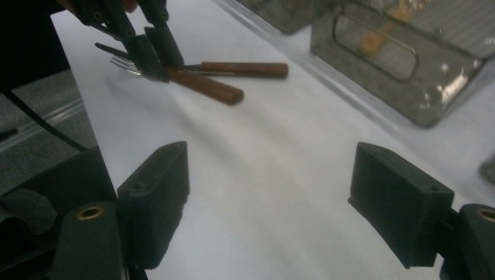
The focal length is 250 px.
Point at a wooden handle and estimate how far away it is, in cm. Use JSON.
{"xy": [260, 70], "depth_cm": 26.9}
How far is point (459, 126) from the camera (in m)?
0.217
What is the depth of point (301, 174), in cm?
20.7
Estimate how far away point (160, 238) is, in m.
0.072
